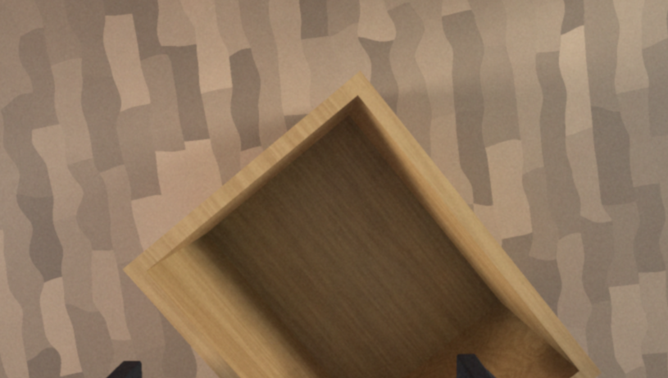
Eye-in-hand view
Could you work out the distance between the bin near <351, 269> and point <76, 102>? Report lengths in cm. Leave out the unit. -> 13
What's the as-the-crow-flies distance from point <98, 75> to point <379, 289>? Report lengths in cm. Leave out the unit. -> 15
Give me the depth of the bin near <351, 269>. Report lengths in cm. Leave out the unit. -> 18
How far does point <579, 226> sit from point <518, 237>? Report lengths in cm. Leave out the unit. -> 3
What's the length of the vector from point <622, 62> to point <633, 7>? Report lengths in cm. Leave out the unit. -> 2
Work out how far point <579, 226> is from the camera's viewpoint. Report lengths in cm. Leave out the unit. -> 18
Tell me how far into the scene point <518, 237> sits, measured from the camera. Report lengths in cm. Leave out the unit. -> 18
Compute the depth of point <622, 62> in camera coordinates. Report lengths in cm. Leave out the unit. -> 17
